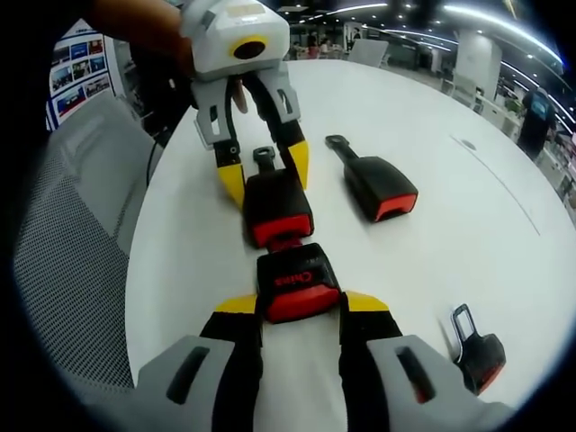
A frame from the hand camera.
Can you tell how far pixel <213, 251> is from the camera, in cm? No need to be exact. 15 centimetres
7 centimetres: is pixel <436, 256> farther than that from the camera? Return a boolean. true
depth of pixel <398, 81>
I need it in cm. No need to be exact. 64 centimetres
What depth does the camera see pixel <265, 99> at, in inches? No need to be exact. 6 inches
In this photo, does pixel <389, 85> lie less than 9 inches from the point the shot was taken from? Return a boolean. false
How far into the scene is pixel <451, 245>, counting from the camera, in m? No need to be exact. 0.14 metres
